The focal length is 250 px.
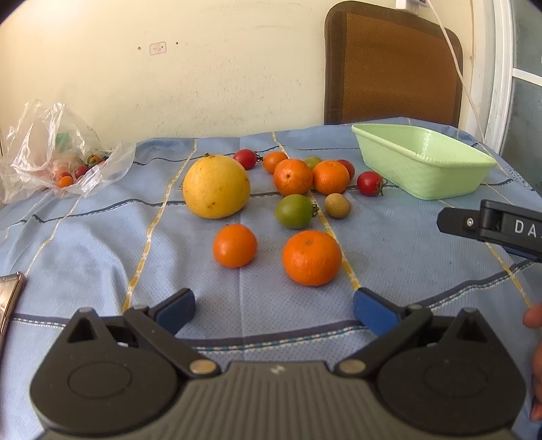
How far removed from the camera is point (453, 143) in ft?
1.042

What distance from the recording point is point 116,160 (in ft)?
0.842

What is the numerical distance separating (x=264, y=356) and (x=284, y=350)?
0.037ft

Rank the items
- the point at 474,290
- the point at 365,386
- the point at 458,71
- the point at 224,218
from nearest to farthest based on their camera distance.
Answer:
1. the point at 365,386
2. the point at 474,290
3. the point at 224,218
4. the point at 458,71

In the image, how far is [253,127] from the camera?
488mm

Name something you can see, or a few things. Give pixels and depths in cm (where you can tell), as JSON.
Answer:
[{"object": "small brown fruit", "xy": [337, 205], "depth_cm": 22.1}, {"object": "clear plastic bag", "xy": [58, 159]}, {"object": "big yellow grapefruit", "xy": [216, 185], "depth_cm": 20.7}, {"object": "green tomato", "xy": [293, 211], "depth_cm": 20.5}, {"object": "empty light green basket", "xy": [420, 169], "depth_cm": 23.2}, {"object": "white cable", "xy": [453, 54]}]

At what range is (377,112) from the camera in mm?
474

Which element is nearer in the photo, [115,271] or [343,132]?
[115,271]

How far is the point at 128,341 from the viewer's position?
80mm

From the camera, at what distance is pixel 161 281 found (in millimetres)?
167

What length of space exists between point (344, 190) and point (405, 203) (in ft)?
0.230

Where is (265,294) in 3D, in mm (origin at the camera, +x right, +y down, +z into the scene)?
(-8, 40, 160)

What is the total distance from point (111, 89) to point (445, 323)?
60.4 centimetres

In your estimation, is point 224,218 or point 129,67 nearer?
point 224,218

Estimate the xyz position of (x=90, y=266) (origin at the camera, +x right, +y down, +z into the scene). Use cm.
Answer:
(-16.7, 2.9, 17.9)

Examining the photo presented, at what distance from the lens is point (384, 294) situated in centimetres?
15.5

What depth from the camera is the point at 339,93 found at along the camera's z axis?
0.445m

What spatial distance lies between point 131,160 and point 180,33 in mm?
281
